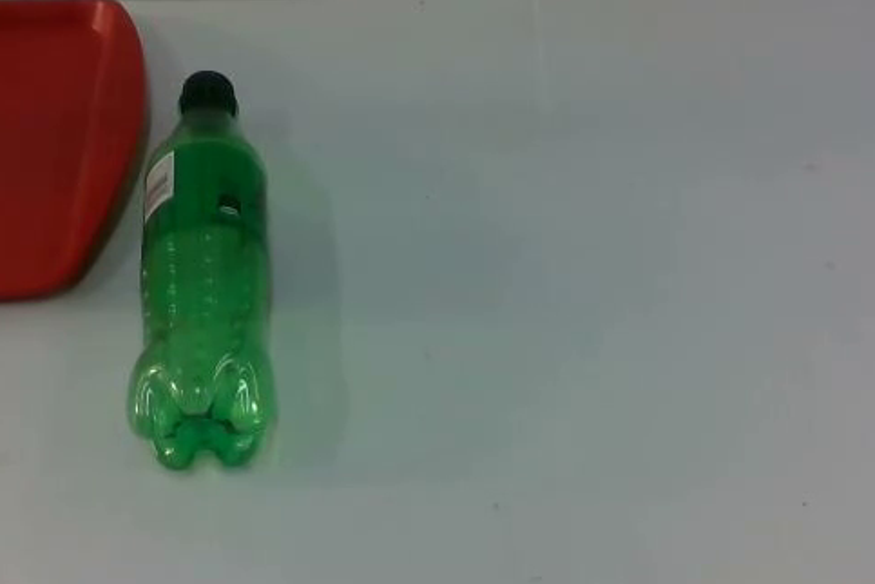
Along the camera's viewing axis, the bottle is 451mm out.
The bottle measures 57mm across.
